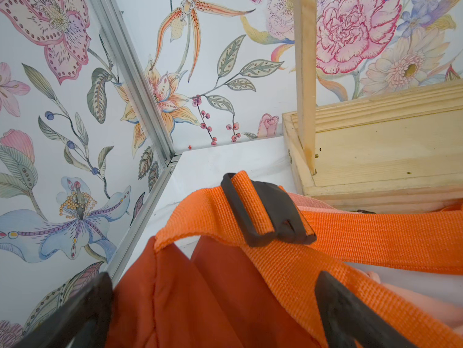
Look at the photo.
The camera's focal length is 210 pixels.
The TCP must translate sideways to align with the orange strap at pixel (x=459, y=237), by 6 in to the right.
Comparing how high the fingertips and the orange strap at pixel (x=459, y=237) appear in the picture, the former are lower.
